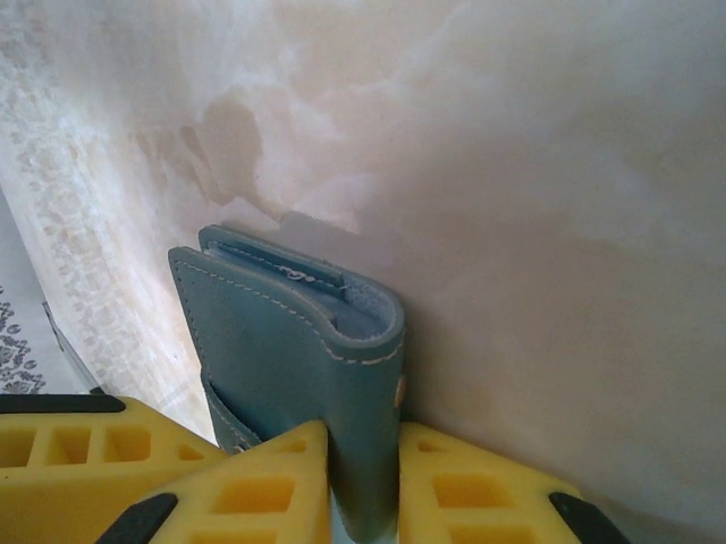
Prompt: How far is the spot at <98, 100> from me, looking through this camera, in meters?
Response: I'd say 0.16 meters.

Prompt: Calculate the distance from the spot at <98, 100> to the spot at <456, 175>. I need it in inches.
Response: Close to 6 inches.

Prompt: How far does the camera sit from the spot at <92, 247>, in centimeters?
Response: Roughly 26 centimeters.

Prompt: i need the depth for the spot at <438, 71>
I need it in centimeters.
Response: I'd estimate 6 centimeters.

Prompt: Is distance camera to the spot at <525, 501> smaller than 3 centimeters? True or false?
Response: false

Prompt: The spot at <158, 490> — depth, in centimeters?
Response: Roughly 7 centimeters from the viewpoint.

